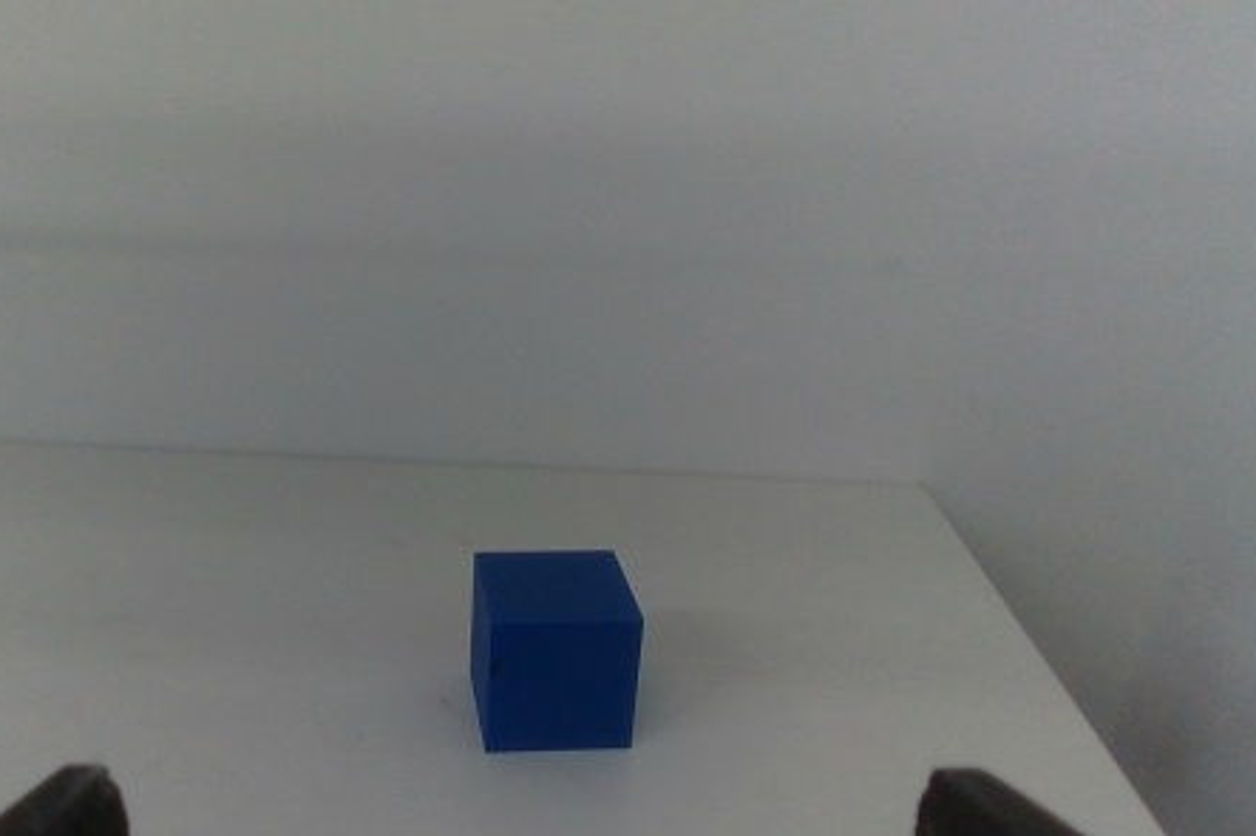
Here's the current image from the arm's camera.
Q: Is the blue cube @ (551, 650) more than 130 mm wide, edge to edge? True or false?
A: false
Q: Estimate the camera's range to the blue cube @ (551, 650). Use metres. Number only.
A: 0.415
